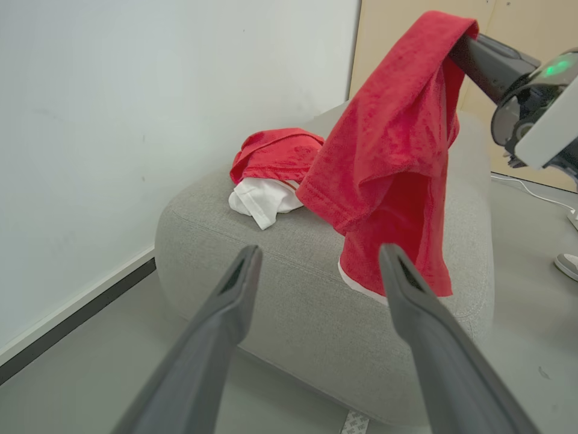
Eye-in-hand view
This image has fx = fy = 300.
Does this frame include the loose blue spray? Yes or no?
no
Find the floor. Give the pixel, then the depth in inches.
(530,337), 26.4in
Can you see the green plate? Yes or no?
no
